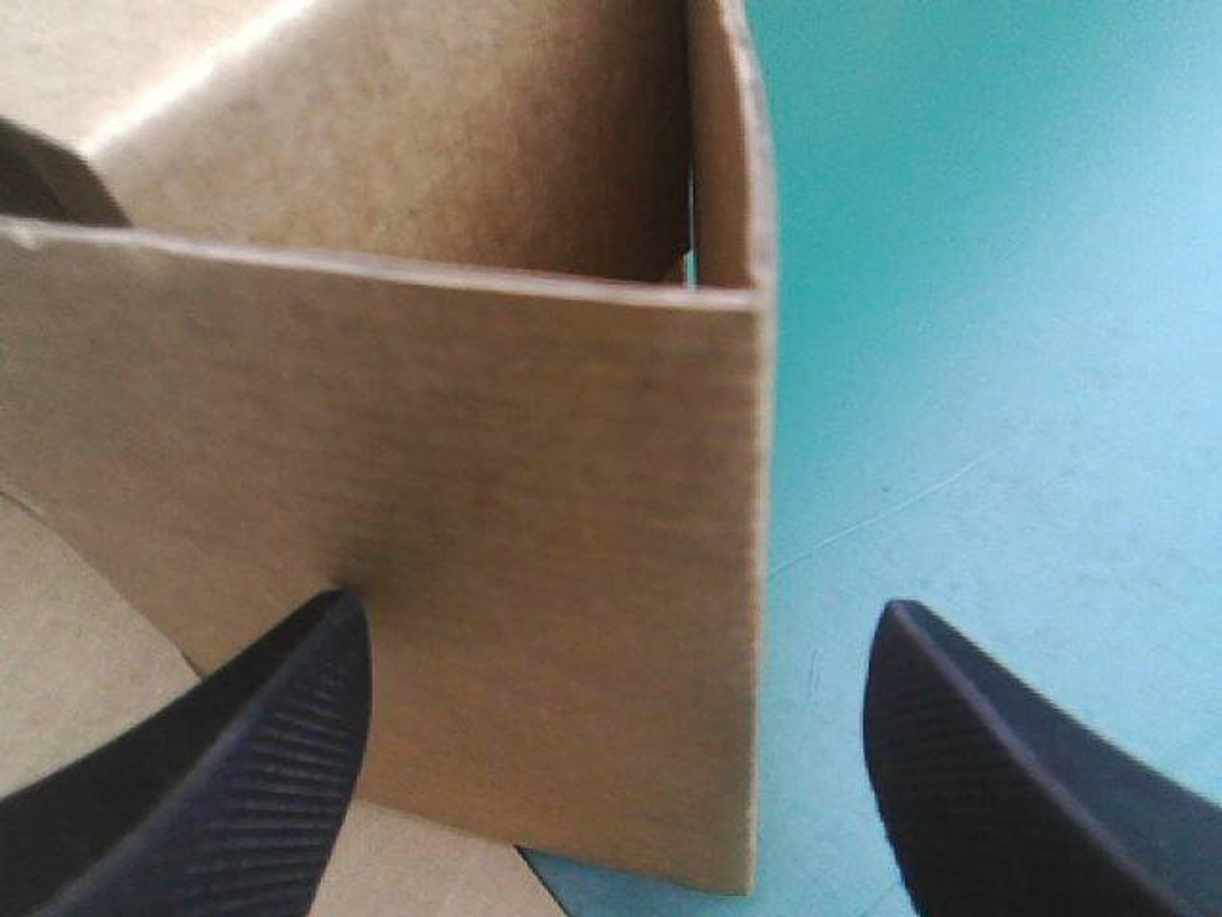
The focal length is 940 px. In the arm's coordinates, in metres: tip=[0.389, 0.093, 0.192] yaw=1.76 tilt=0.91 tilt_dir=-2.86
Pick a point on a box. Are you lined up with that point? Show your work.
Box: pixel (478, 478)
Spot straight below the gripper: (619, 662)
Offset right in the image ≈ -0.011 m
Offset up in the image ≈ 0.008 m
Image right, in the arm's axes = (cos(yaw), sin(yaw)) = (cos(1.76), sin(1.76)) = (-0.188, 0.982)
Image up, in the arm's axes = (-sin(yaw), cos(yaw)) = (-0.982, -0.188)
Move = offset right * image right + offset up * image up = -0.011 * (-0.188, 0.982) + 0.008 * (-0.982, -0.188) = (-0.006, -0.012) m
New position = tip + move = (0.389, 0.093) + (-0.006, -0.012) = (0.383, 0.081) m
Distance to move = sqrt((-0.006)^2 + (-0.012)^2) = 0.013 m
Lined up (within 0.02 m)? 0.013 < 0.02, so yes
